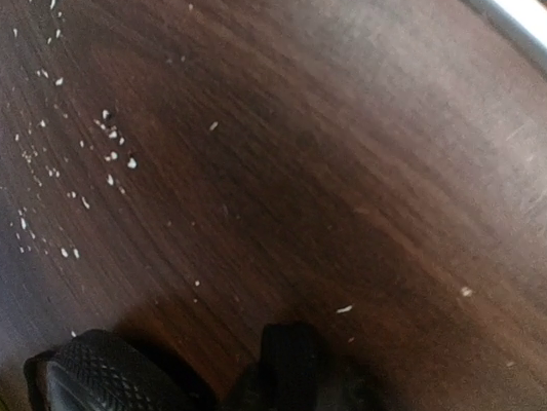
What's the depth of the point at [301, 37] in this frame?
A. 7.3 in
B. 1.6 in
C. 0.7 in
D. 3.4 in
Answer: D
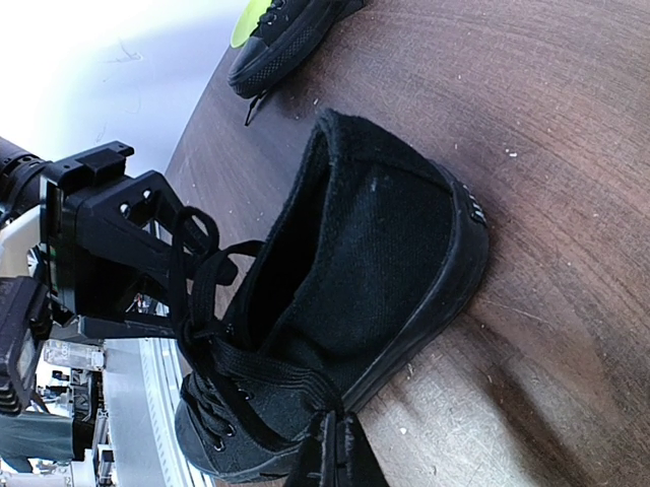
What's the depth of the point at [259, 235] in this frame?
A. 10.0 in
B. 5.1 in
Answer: A
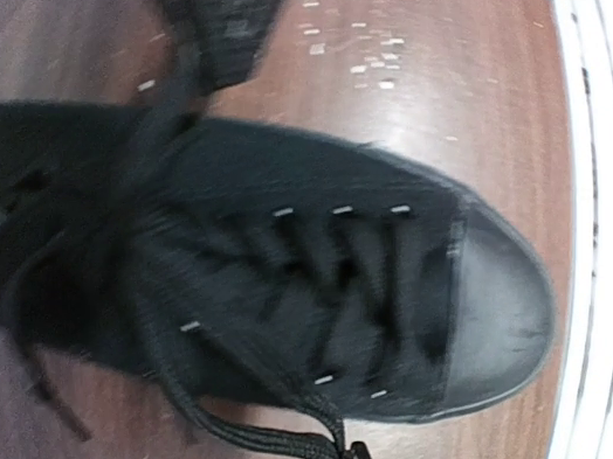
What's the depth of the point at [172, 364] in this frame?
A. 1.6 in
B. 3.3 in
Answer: B
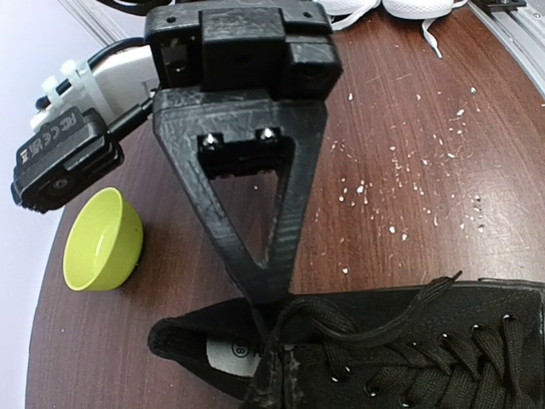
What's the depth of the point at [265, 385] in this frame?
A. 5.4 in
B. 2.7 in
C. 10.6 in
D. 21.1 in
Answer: B
